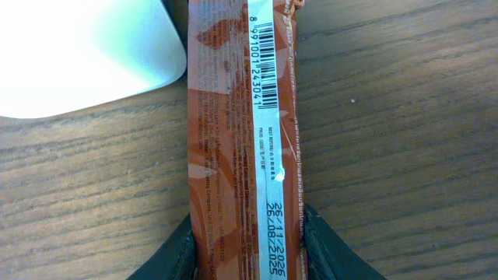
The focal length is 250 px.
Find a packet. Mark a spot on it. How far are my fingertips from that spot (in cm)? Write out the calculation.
Where the fingertips would meet: pixel (246, 231), depth: about 9.5 cm
Packet: pixel (244, 152), depth: about 7.3 cm
Ahead = object depth - fingertip depth = 7.3 - 9.5 = -2.2 cm
Right of the fingertips: about 0.0 cm
Down from the fingertips: about -3.1 cm
Distance = sqrt(ahead^2 + right^2 + down^2) = sqrt((-2.2)^2 + 0.0^2 + (-3.1)^2) = 3.8 cm
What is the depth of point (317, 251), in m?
0.06
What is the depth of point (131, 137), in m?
0.11
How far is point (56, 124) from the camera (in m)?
0.12
